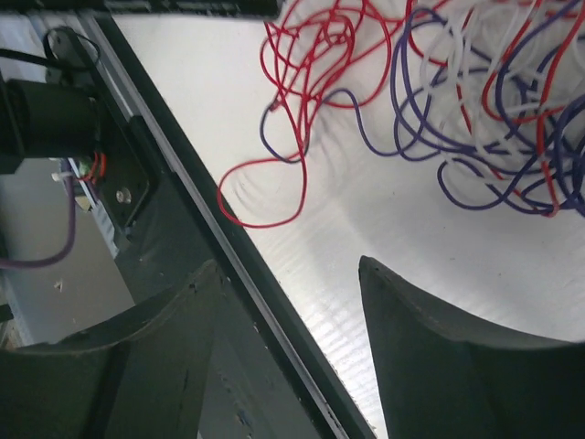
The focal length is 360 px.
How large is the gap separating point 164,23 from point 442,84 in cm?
21.3

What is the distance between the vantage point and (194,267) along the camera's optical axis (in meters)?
0.282

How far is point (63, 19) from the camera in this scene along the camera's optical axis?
353 millimetres

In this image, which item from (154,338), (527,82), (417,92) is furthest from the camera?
(417,92)

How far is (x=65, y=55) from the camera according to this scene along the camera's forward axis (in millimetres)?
344

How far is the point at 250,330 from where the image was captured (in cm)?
25.3

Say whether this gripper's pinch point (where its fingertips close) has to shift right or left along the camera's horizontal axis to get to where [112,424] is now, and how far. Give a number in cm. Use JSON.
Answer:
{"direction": "left", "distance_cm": 3.1}

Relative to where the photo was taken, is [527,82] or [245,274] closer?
[527,82]

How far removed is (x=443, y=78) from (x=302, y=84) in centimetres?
7.6

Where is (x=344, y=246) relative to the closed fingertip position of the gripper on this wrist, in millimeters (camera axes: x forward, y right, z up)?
(50, 30, 5)

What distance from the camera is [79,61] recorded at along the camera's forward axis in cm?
33.0

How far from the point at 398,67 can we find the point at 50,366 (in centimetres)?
17.2

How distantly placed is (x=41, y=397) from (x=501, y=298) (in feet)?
0.543

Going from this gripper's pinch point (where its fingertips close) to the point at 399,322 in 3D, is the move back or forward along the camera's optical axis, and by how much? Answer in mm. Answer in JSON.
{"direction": "back", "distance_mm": 53}

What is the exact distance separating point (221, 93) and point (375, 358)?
0.632 feet

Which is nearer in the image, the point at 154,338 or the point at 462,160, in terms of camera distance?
the point at 154,338

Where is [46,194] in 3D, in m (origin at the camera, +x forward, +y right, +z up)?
(0.461, -0.323, 0.039)

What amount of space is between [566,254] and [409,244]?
62 millimetres

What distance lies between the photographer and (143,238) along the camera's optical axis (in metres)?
0.320

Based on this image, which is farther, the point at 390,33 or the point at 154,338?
the point at 390,33

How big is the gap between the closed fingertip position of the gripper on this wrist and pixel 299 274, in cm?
7.4

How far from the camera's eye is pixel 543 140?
133mm

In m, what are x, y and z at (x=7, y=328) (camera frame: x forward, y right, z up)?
(0.670, -0.542, -0.198)

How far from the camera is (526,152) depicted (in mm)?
140

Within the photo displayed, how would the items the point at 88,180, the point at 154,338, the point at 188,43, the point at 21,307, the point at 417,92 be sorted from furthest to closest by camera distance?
1. the point at 21,307
2. the point at 88,180
3. the point at 188,43
4. the point at 417,92
5. the point at 154,338

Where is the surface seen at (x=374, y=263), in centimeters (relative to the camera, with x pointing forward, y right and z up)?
(13.8, 3.1, -1.5)

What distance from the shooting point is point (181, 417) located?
0.094m
